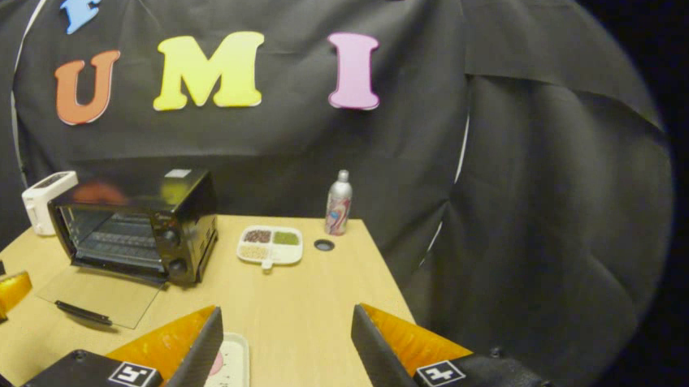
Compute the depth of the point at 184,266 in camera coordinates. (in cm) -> 39.9
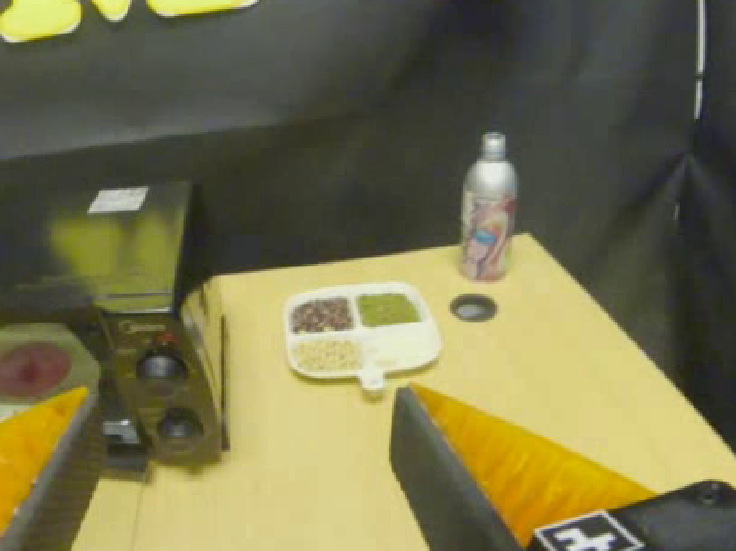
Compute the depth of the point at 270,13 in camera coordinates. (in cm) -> 65.9
